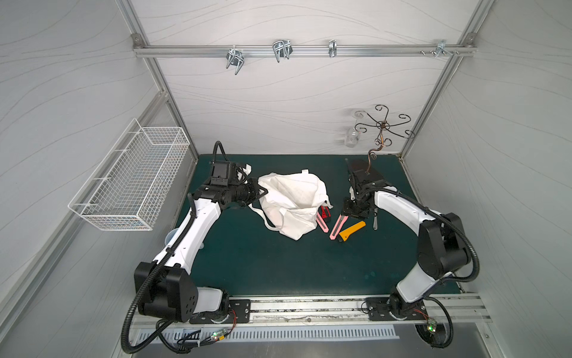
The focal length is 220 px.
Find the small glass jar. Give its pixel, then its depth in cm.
(353, 134), 100.6 cm
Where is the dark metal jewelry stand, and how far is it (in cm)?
(381, 123), 90.8 cm
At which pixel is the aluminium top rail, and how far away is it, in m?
(461, 49), 0.804 m
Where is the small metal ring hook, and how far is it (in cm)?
(332, 54), 80.0 cm
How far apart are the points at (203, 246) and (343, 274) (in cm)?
56.0
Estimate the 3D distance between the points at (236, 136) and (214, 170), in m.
0.57
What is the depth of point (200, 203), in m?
0.54
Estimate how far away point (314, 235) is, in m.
0.93
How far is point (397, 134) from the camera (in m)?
0.87
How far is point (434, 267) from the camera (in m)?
0.48
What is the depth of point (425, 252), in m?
0.49
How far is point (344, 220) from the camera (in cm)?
97.2
